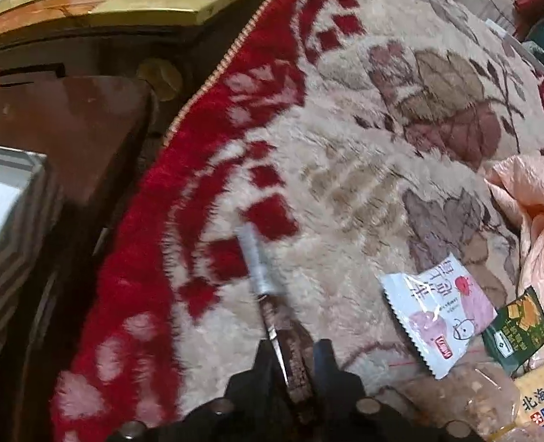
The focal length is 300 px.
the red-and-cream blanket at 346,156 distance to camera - 20.6 cm
